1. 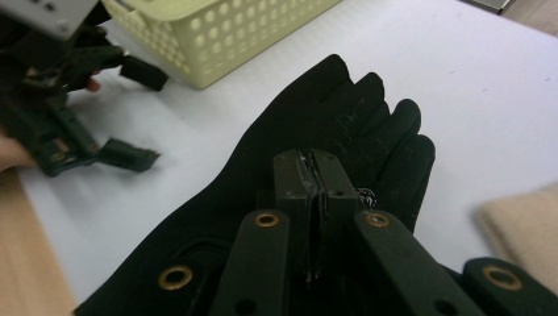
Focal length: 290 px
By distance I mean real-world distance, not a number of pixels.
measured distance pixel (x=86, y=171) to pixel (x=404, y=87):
11.9 inches.
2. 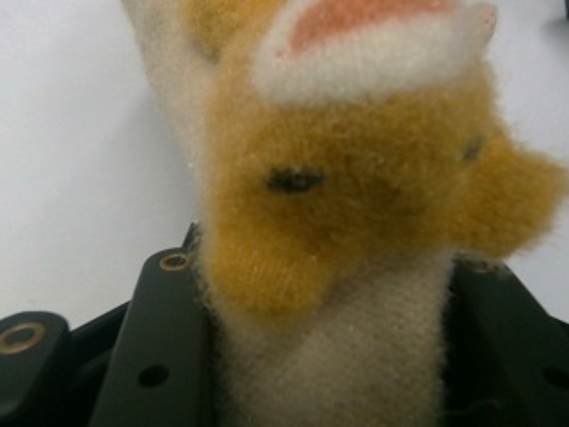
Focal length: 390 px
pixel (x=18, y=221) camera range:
5.6 inches.
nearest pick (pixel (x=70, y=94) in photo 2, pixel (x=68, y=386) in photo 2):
Pixel (x=68, y=386) in photo 2.
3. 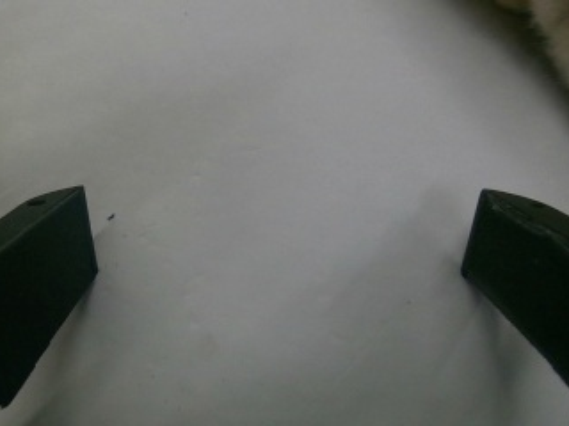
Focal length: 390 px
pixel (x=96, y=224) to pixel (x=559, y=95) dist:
5.8 inches.
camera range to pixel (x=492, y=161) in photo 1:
9.2 inches.
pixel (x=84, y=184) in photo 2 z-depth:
5.8 inches.
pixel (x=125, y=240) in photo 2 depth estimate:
5.6 inches.
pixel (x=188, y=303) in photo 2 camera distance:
2.7 inches.
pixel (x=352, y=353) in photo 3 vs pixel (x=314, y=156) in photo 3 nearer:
Pixel (x=352, y=353) in photo 3.
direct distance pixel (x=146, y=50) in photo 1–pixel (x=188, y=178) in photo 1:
7.2 inches.
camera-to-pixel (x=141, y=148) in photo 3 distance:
4.3 inches.
